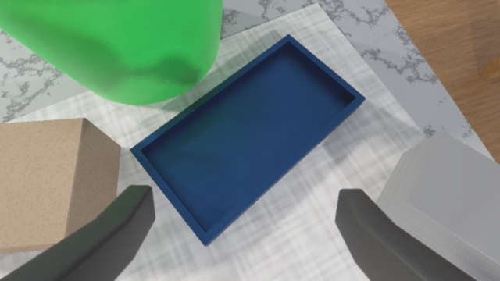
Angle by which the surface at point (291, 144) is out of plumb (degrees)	90
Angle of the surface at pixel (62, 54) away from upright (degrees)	7
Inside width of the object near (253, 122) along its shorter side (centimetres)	9
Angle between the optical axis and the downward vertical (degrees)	22
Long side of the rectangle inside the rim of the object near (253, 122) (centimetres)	18
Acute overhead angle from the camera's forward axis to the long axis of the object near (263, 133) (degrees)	45
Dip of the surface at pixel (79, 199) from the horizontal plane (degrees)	90
